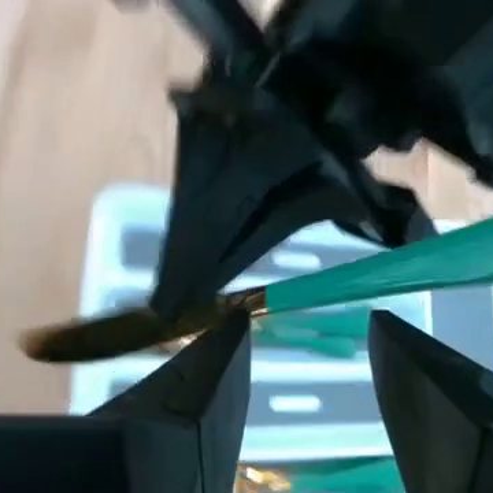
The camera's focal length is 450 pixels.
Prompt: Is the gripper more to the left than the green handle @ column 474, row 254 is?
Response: yes

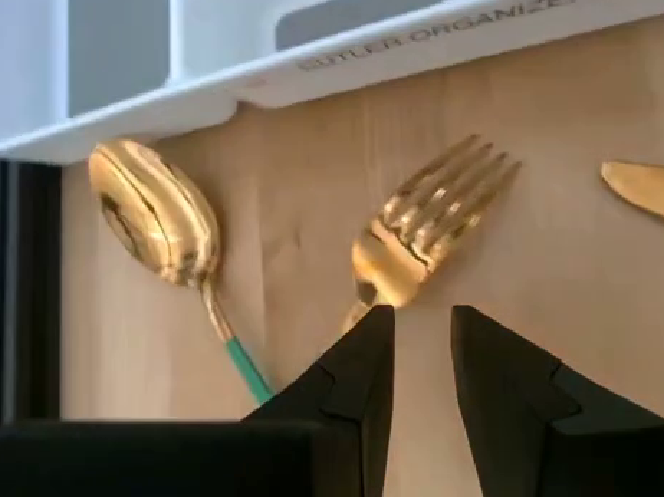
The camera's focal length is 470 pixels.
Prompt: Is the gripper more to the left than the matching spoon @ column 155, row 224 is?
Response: no

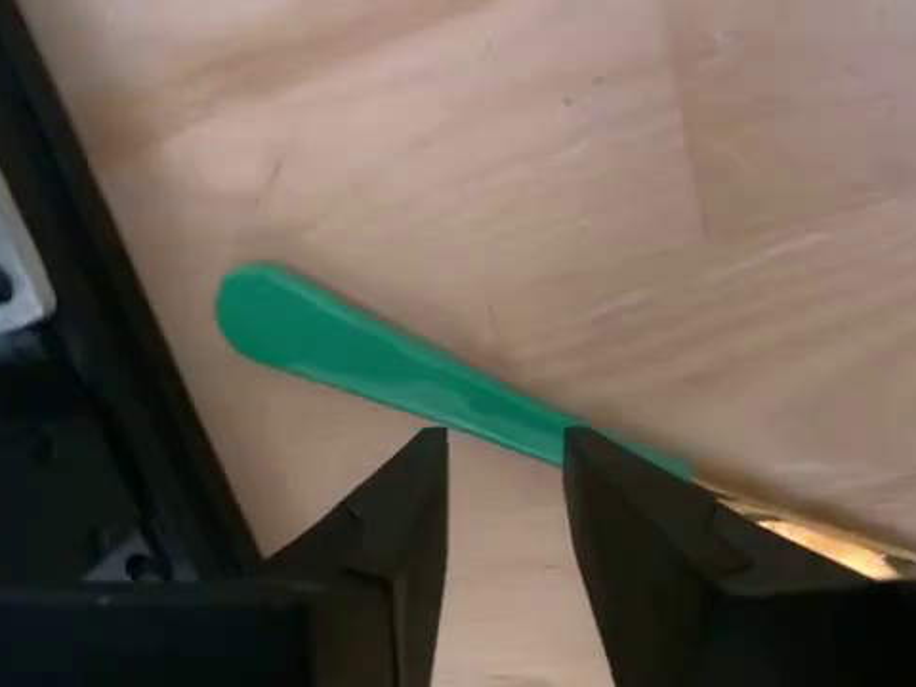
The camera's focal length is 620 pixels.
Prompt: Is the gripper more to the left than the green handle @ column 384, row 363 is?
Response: no

